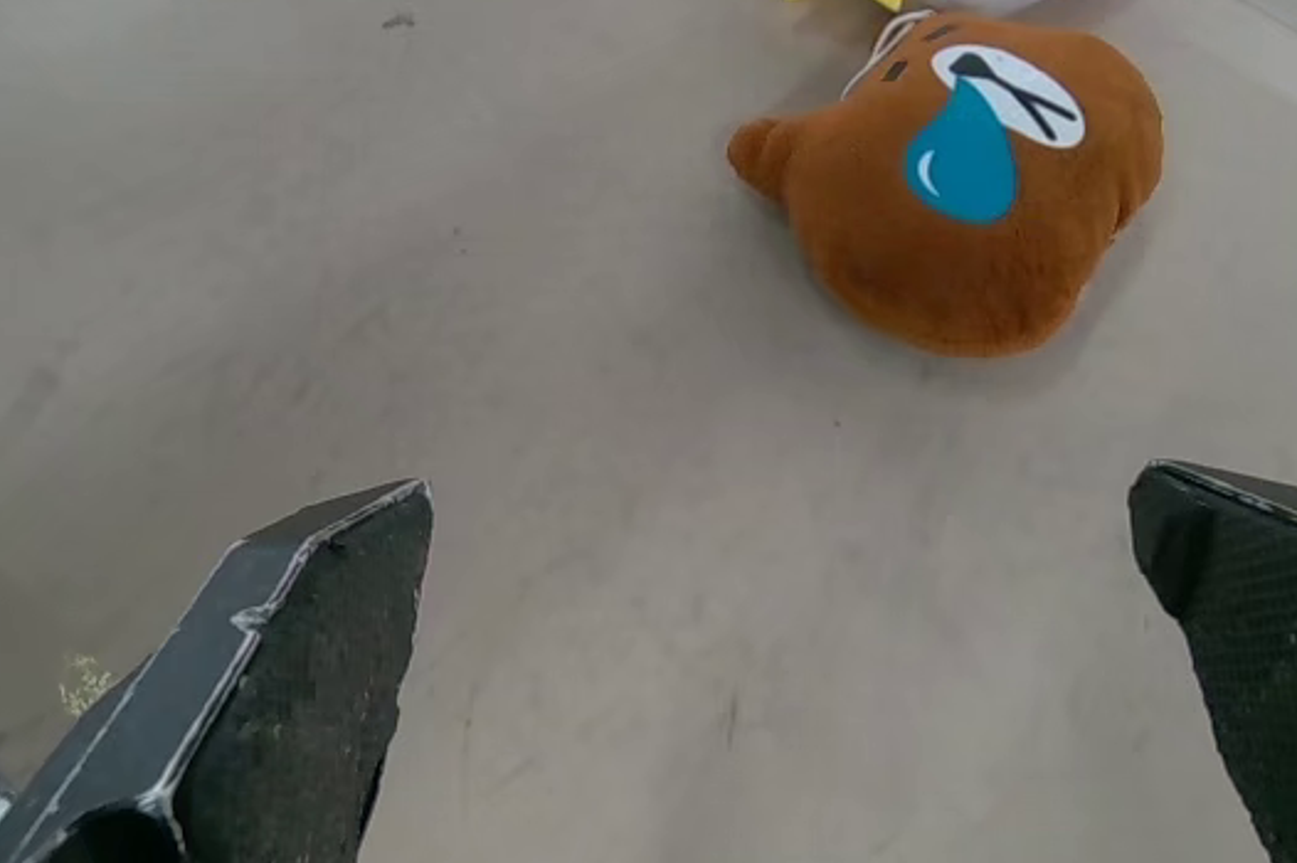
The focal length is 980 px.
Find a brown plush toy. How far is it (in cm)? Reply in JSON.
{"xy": [960, 193], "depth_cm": 21.8}
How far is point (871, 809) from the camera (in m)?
0.20
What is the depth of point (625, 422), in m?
0.23
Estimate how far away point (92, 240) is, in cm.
23.4
